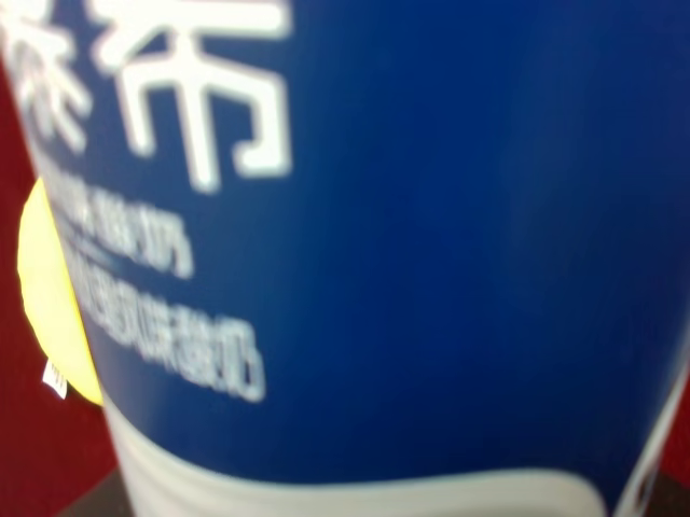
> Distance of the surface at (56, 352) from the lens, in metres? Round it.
0.40 m
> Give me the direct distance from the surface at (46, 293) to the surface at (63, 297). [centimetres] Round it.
1 cm
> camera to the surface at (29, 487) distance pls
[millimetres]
445 mm
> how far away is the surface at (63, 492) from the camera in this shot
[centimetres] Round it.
43 cm
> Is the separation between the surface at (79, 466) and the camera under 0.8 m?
yes
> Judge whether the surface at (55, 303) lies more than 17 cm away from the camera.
yes
